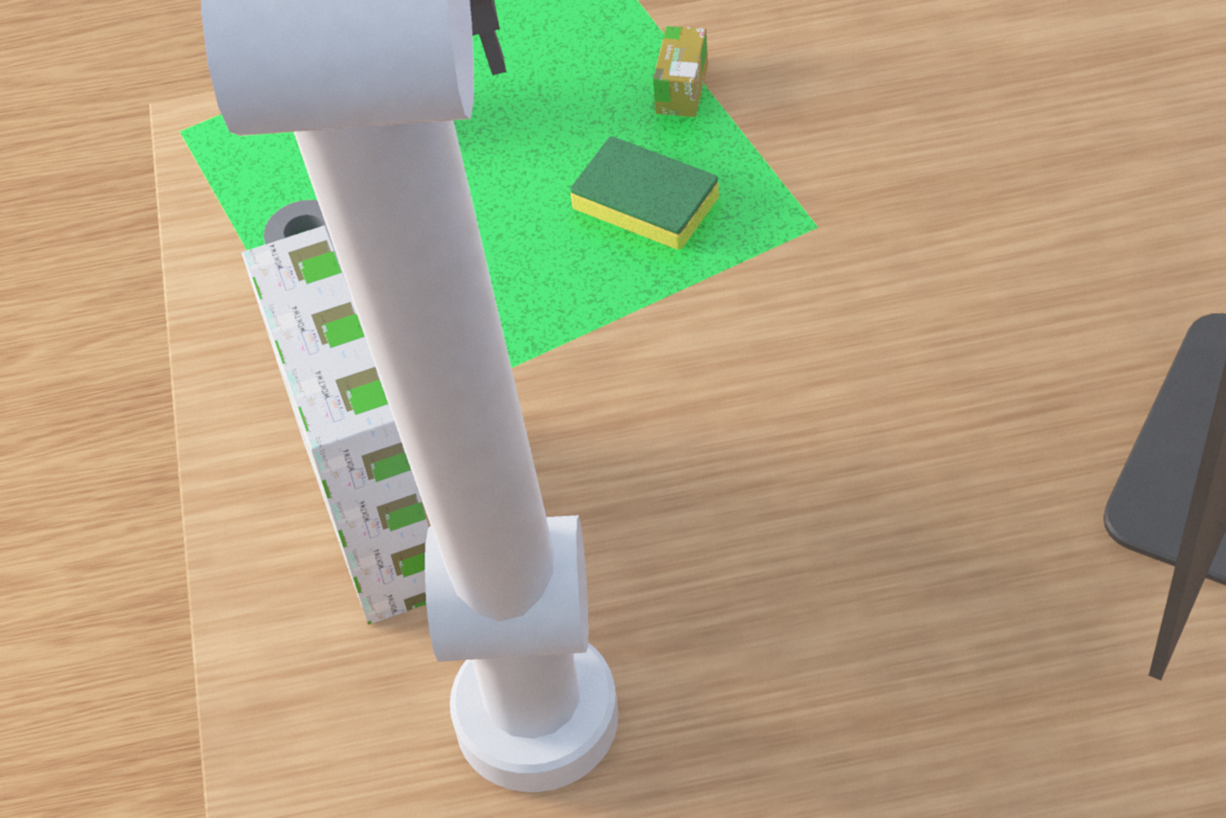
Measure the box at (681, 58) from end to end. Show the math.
Physical span: about 7.2 cm
Edge pixels: (675, 114), (685, 28)
Apparent span = sqrt((685 - 675)^2 + (114 - 28)^2) = 87 px
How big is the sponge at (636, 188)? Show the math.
Physical span: about 10.2 cm
Edge pixels: (585, 168), (704, 215)
Apparent span = sqrt((704 - 585)^2 + (215 - 168)^2) = 128 px
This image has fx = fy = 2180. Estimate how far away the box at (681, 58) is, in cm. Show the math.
Depth = focal length * physical span / apparent span = 2180 * 7.2 / 87 = 180.4 cm
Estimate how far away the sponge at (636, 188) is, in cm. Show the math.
Depth = focal length * physical span / apparent span = 2180 * 10.2 / 128 = 173.7 cm
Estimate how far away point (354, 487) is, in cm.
138.3
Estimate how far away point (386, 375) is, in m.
1.035
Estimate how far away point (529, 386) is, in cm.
162.0
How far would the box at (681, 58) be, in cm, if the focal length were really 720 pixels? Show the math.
Depth = focal length * physical span / apparent span = 720 * 7.2 / 87 = 59.6 cm
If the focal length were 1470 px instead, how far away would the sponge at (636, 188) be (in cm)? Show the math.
Depth = focal length * physical span / apparent span = 1470 * 10.2 / 128 = 117.1 cm
